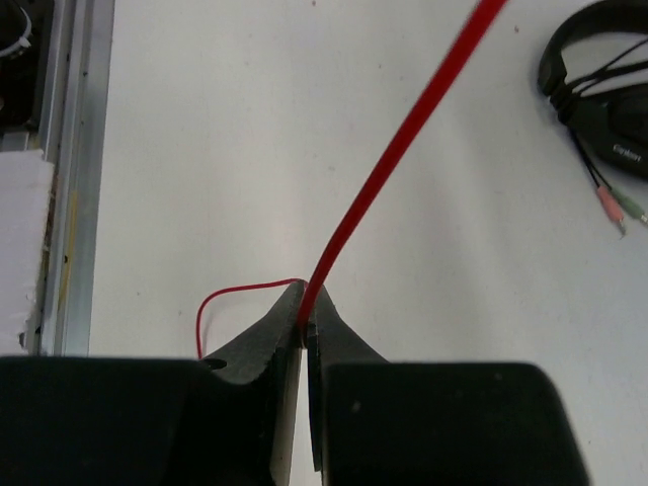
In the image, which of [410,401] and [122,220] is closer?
[410,401]

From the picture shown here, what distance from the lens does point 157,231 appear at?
0.333 meters

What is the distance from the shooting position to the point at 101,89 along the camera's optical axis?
386mm

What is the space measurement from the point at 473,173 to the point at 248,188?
0.202 meters

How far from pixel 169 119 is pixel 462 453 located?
1.300 ft

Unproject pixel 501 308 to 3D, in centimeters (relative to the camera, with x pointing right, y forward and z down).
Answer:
(14.4, 32.0, 4.8)

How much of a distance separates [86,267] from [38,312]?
48 millimetres

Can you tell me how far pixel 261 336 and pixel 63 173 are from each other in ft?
1.156

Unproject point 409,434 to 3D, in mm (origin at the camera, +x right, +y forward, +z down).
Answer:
(7, 31, 15)

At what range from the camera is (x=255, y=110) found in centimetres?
37.4

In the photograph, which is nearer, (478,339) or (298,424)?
(298,424)

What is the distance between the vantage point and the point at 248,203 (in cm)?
34.3

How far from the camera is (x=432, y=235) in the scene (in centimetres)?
33.8

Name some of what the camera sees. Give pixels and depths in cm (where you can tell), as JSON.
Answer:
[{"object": "metal rail", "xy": [72, 152], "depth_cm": 36.1}, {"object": "cable", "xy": [395, 163]}]

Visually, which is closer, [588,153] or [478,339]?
[478,339]

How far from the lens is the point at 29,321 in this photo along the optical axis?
1.000 ft

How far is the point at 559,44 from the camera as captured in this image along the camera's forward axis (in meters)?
0.375

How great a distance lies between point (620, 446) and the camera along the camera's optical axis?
0.948ft
